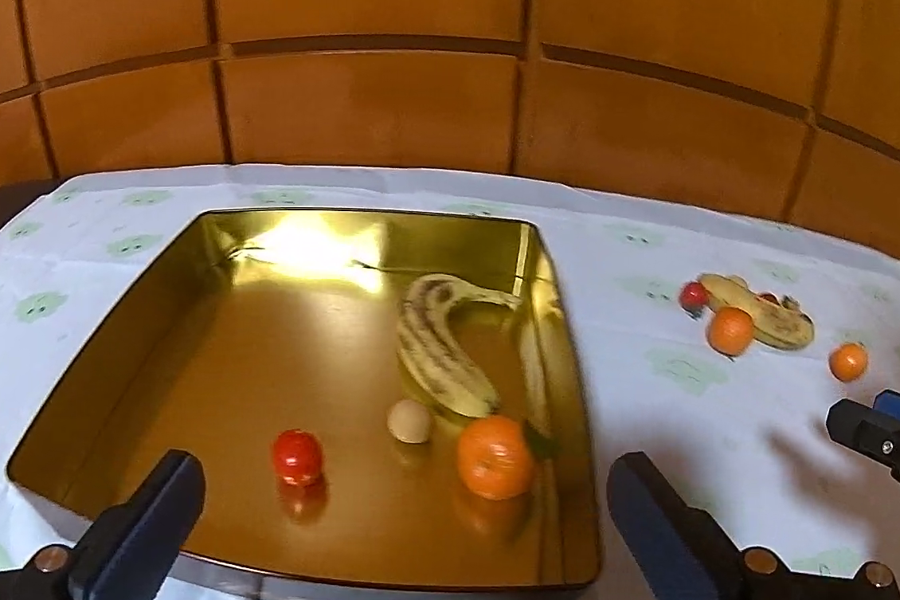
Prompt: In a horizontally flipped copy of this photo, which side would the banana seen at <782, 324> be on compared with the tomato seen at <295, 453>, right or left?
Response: left

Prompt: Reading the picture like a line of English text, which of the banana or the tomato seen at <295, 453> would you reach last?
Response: the banana

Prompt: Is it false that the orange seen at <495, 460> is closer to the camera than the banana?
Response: no

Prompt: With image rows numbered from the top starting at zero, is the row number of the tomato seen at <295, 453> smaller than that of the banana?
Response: no

